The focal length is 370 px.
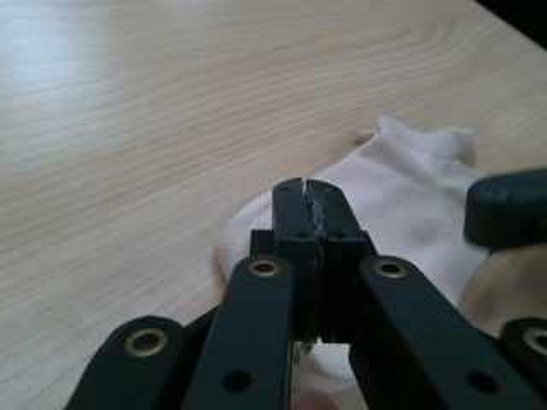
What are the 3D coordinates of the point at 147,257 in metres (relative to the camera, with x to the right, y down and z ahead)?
(-0.047, 0.020, 0.139)

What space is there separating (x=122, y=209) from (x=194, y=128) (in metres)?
0.06

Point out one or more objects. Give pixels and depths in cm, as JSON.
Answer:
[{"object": "sock", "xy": [407, 195], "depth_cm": 18.8}]

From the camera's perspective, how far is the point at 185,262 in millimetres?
142

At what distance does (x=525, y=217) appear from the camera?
0.13m

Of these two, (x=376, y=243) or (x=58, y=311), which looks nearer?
(x=58, y=311)

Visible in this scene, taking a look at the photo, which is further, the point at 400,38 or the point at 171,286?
the point at 400,38

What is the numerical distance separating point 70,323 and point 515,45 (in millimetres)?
517

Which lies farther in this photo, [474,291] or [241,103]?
[241,103]

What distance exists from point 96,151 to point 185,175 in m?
0.04

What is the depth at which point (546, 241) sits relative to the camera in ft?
0.44

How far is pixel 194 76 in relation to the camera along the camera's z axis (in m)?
0.21

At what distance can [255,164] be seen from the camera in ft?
0.61

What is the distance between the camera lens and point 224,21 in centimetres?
25.7

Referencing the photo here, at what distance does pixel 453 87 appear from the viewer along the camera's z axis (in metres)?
0.31

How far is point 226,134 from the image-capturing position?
191 mm

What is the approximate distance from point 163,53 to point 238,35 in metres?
0.06

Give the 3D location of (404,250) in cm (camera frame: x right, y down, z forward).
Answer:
(5.9, 2.1, 16.9)
